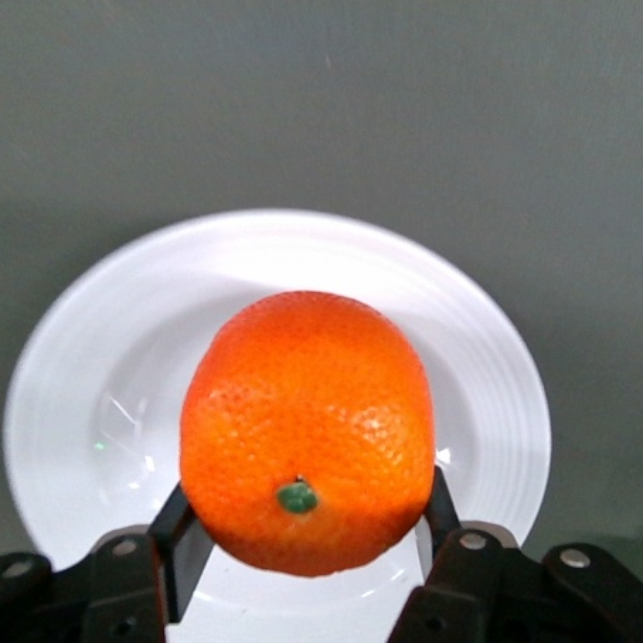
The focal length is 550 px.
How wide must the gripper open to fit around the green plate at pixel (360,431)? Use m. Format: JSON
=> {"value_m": null}
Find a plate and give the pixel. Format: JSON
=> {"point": [64, 374]}
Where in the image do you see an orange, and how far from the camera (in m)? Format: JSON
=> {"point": [308, 427], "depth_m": 0.118}
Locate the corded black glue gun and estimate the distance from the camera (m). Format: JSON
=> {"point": null, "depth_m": null}
